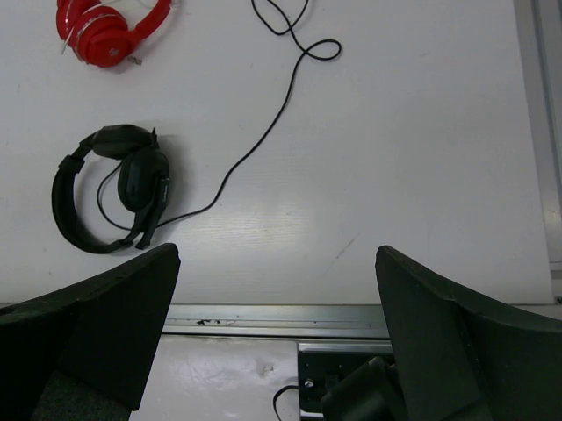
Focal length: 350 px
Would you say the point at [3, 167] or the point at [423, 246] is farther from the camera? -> the point at [3, 167]
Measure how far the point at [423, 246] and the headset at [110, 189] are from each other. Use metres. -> 0.464 m
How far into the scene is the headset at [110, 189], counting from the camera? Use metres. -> 0.533 m
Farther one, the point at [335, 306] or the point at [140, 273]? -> the point at [335, 306]
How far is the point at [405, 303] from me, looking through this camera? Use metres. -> 0.111 m
